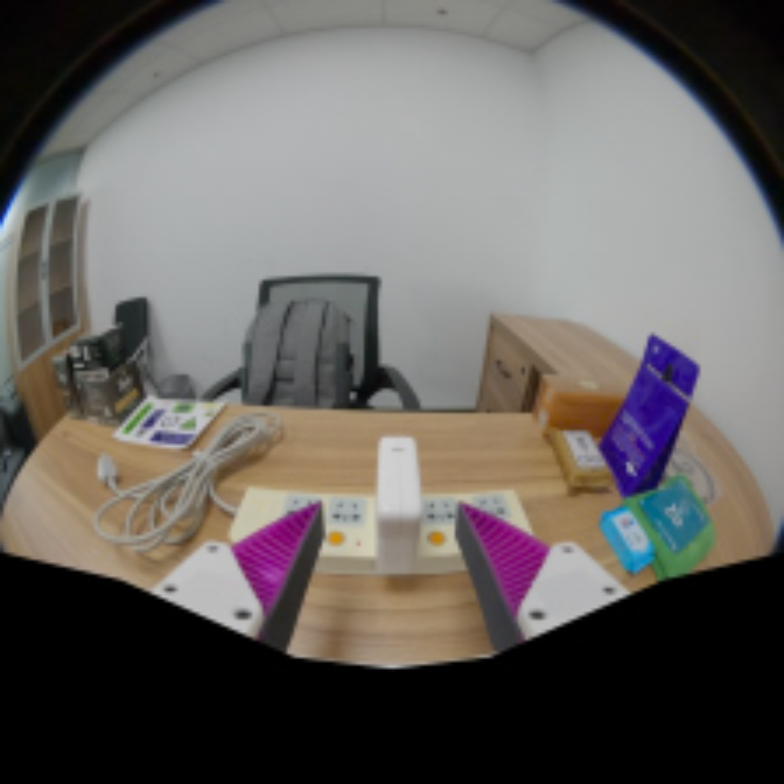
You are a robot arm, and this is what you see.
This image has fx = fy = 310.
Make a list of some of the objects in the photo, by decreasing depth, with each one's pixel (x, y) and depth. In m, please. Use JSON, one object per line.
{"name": "black office chair", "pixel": [358, 295], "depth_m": 0.942}
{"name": "wooden cabinet", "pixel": [509, 383], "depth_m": 0.941}
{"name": "gray backpack", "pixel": [295, 351], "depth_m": 0.819}
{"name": "green and white booklet", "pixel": [162, 421], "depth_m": 0.399}
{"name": "orange cardboard box", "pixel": [565, 400], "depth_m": 0.381}
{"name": "yellow snack package", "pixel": [579, 456], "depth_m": 0.324}
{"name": "white power strip", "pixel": [351, 523], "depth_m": 0.243}
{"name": "white power cable", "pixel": [180, 498], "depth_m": 0.234}
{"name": "white power adapter", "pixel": [400, 505], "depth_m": 0.165}

